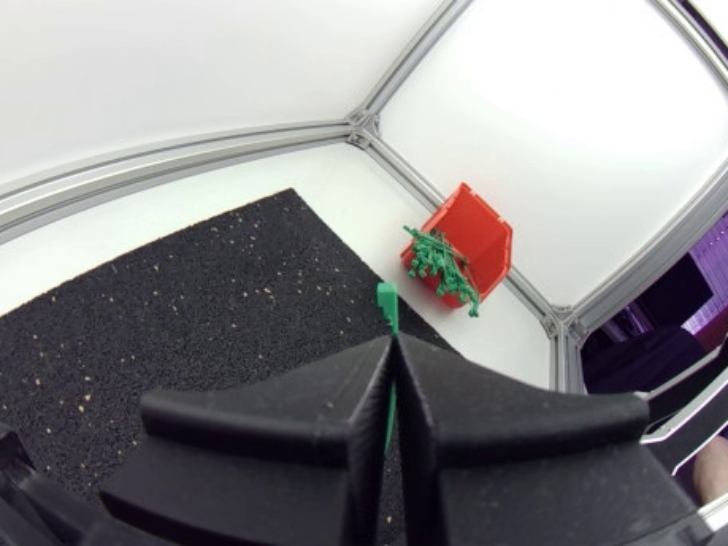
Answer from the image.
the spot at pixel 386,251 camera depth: 59.8 cm
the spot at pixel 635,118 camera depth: 55.3 cm
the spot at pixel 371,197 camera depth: 69.2 cm
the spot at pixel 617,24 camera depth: 47.9 cm
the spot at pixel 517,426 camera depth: 3.8 cm
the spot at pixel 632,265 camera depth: 65.5 cm
